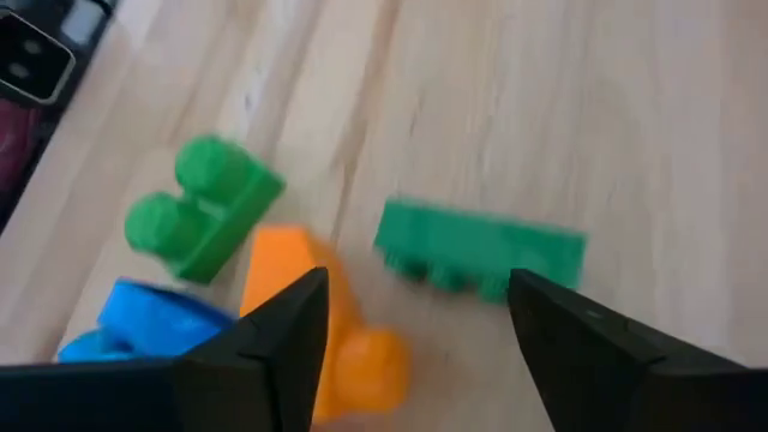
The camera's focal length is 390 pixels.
[request] Turning the photo upside down by spinning it 180 degrees, on which side would the green two-stud brick at [205, 216] appear, left or right?
[reply] Right.
[request] Approaching the orange brick at [370, 369] to sweep it apart from the blue brick at [145, 323]: come at it from the right or left, in camera terms?
[reply] Left.
[request] Taking horizontal pixel position as a number rising toward the right, does the blue brick at [145, 323] score higher than the orange brick at [370, 369]?
[reply] No.
[request] If your eyes travel up the frame, which of the blue brick at [145, 323] or the green two-stud brick at [205, 216] is the final one they meet?
[reply] The green two-stud brick.
[request] Suppose the camera were aimed squarely at the green two-stud brick at [205, 216]. Which way, right or left, should it pan to center the long green brick at [480, 251]?
[reply] Right.
